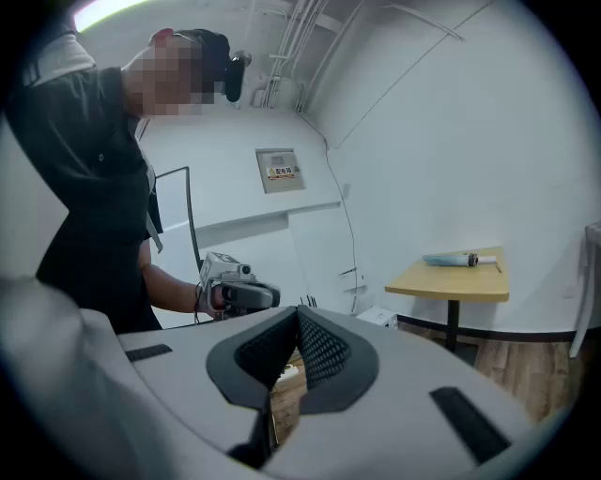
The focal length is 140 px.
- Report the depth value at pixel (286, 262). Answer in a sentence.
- Pixel (286, 262) has a depth from the camera of 1.39 metres.
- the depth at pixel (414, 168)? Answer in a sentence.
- The distance between the lens and pixel (414, 168) is 0.86 metres.
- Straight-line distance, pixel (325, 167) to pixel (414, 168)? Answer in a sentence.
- Pixel (414, 168) lies at a distance from pixel (325, 167) of about 1.00 metres.
